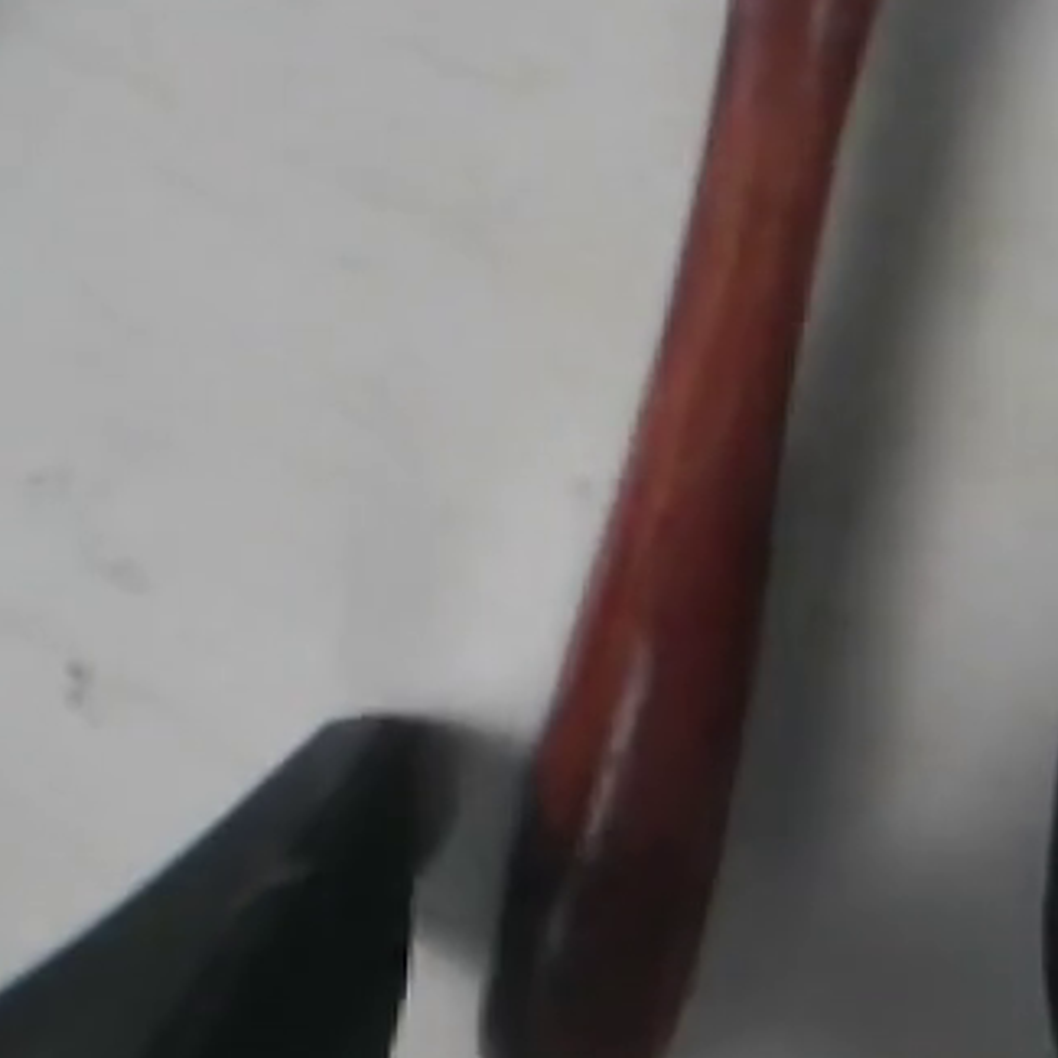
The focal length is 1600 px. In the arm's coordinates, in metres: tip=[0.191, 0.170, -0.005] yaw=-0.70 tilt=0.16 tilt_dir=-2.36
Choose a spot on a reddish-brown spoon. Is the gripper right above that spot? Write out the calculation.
Reddish-brown spoon: pixel (626, 812)
Going straight down, the gripper lands at: (740, 838)
Error right in the picture ~ -0.008 m
Error up in the picture ~ 0.009 m
Picture right, in the arm's axes = (cos(yaw), sin(yaw)) = (cos(-0.70), sin(-0.70)) = (0.765, -0.644)
Picture up, in the arm's axes = (-sin(yaw), cos(yaw)) = (0.644, 0.765)
Move = error right * picture right + error up * picture up = -0.008 * (0.765, -0.644) + 0.009 * (0.644, 0.765) = (0.000, 0.012) m
Target = tip + move = (0.191, 0.170) + (0.000, 0.012) = (0.191, 0.182) m
Length of the move = sqrt(0.000**2 + 0.012**2) = 0.012 m
Lined up (within 0.02 m)? 0.012 < 0.02, so yes
